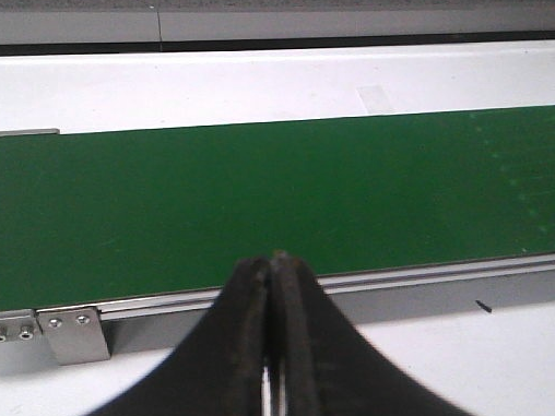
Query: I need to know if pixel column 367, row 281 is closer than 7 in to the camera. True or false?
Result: false
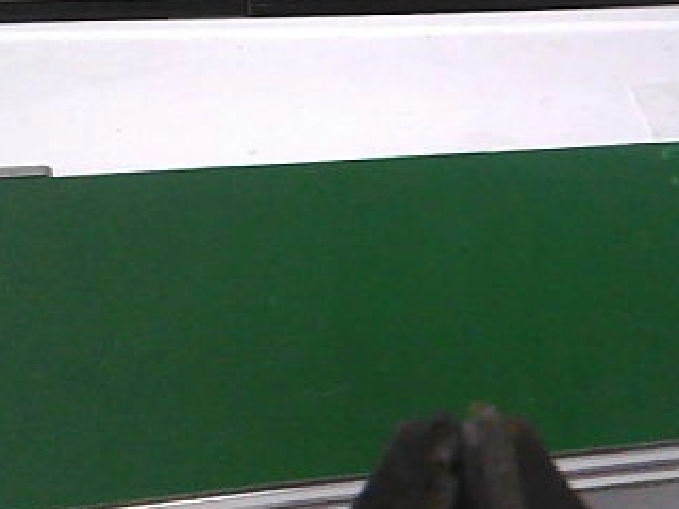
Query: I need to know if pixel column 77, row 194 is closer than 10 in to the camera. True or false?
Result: false
